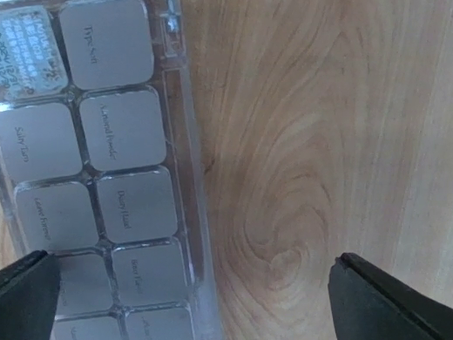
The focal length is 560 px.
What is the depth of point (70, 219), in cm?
14.7
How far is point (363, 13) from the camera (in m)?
0.139
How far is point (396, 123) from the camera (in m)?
0.152
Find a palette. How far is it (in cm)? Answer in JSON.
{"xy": [70, 53], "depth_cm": 12.7}
